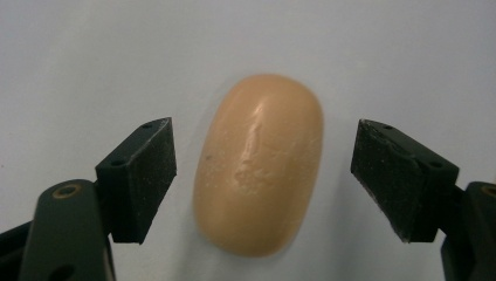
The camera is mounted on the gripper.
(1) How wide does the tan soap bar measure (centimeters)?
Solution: Just about 5.5 centimetres.
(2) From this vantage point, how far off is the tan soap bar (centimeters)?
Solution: That's 11.7 centimetres.
